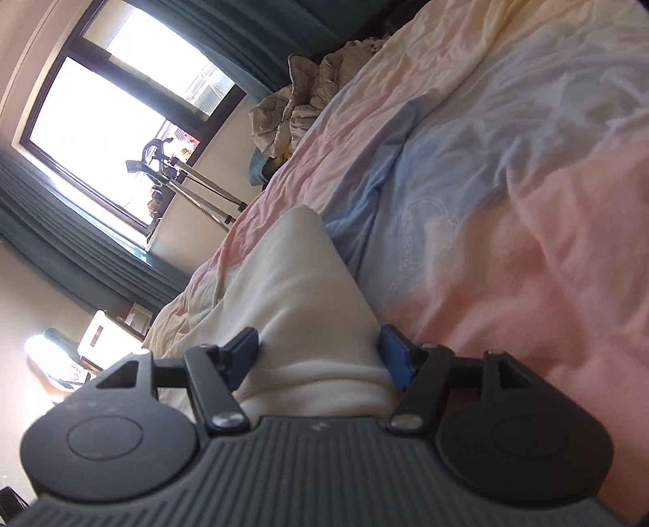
viewer distance to the spot at (418, 149) = 23.5 cm
the spot at (146, 168)-to-spot at (108, 125) depth gap = 24.3 cm
camera-to-spot at (179, 303) distance = 59.2 cm
